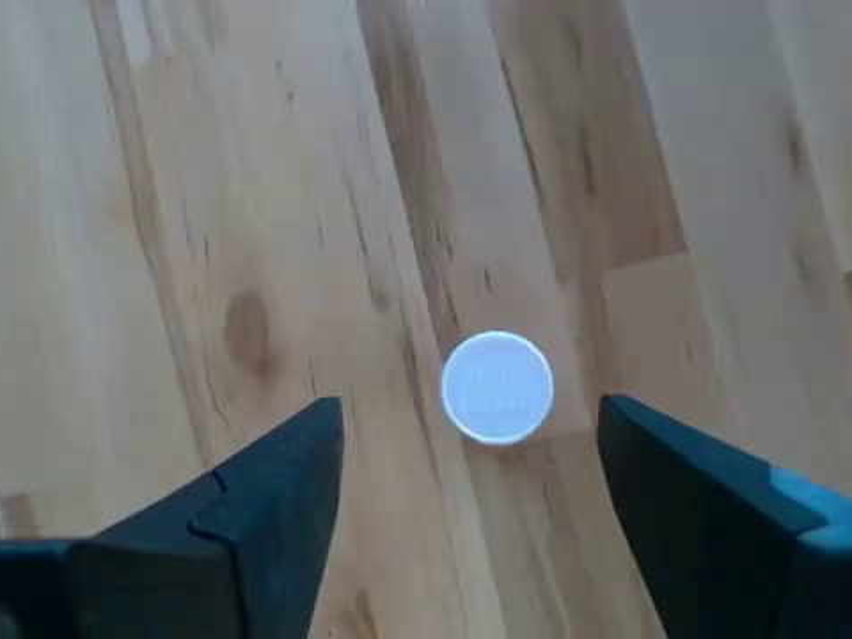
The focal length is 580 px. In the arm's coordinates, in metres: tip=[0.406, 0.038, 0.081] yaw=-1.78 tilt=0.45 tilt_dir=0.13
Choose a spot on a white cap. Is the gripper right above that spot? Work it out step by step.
White cap: at (497, 371)
Where the gripper would land: (485, 408)
Gap right in the image ~ 0.003 m
Gap up in the image ~ 0.009 m
Image right, in the arm's axes = (cos(yaw), sin(yaw)) = (cos(-1.78), sin(-1.78)) = (-0.208, -0.978)
Image up, in the arm's axes = (-sin(yaw), cos(yaw)) = (0.978, -0.208)
Move = gap right * image right + gap up * image up = 0.003 * (-0.208, -0.978) + 0.009 * (0.978, -0.208) = (0.008, -0.005) m
Goal = tip + move = (0.406, 0.038) + (0.008, -0.005) = (0.414, 0.033) m
Distance to move = sqrt(0.008**2 + (-0.005)**2) = 0.009 m
Lined up (within 0.02 m)? 0.009 < 0.02, so yes
